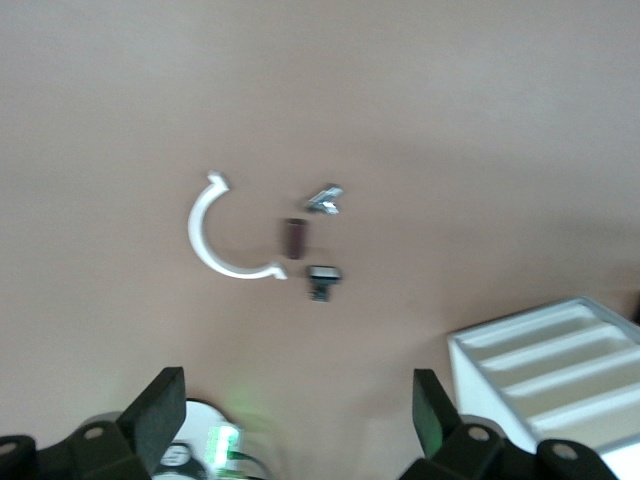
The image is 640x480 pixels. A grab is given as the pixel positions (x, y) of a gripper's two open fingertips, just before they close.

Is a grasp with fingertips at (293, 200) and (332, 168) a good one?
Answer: No

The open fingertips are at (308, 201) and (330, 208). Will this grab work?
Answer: No

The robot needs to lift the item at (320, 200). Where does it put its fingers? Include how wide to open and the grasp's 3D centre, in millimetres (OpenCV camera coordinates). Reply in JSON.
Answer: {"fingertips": [[315, 186], [334, 217]], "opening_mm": 59, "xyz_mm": [3, -66, 615]}

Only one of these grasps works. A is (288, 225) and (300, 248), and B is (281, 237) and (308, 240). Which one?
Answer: B

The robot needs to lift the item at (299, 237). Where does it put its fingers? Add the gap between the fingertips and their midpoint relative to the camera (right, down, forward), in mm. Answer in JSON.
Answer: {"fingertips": [[280, 236], [308, 238]], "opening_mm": 46, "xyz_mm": [-46, -11, 629]}

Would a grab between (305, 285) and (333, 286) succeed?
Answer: Yes

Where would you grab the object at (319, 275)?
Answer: [[301, 285], [345, 275]]

